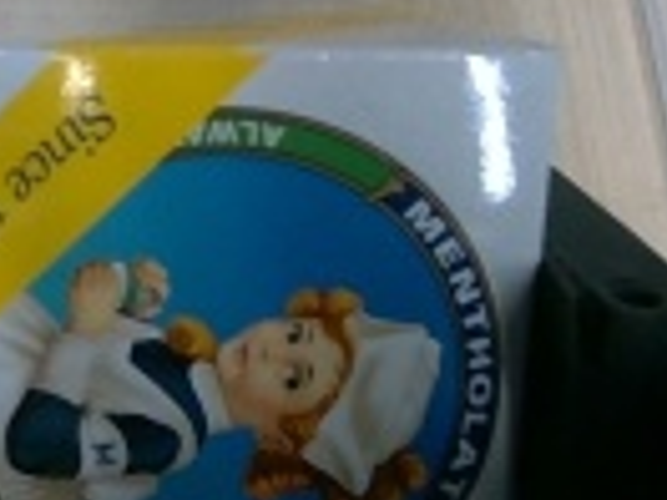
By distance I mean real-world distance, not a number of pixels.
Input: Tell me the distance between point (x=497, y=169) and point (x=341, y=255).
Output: 1.3 centimetres
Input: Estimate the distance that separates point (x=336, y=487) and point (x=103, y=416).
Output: 1.8 centimetres
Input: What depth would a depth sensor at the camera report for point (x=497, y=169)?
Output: 8.2 centimetres
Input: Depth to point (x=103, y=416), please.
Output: 8.0 centimetres
